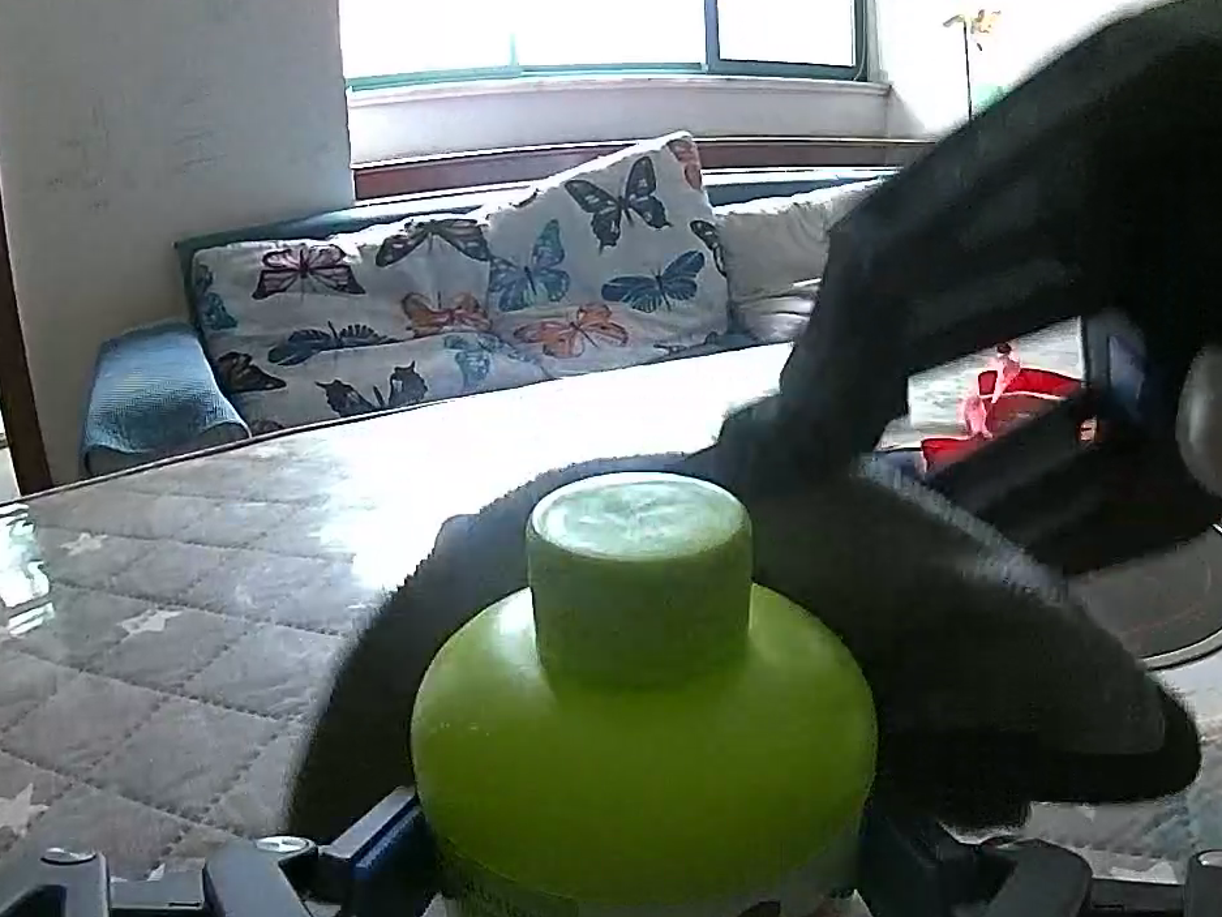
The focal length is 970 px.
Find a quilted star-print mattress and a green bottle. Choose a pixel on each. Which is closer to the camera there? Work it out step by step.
Quilted star-print mattress: at (95, 663), depth ~ 37.3 cm
Green bottle: at (639, 745), depth ~ 10.3 cm
Comparison: 10.3 < 37.3
Answer: green bottle
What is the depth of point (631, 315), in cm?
207.2
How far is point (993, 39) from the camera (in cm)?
266.5
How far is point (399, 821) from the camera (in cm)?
11.7
